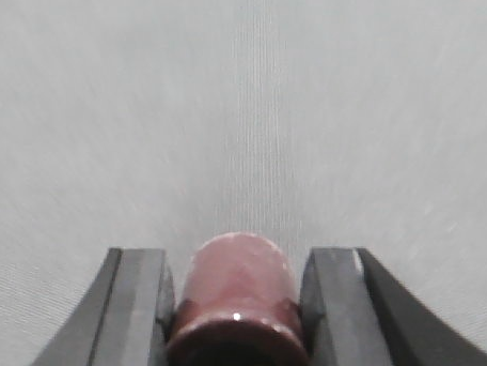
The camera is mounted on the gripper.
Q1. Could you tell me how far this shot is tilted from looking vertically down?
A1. 33°

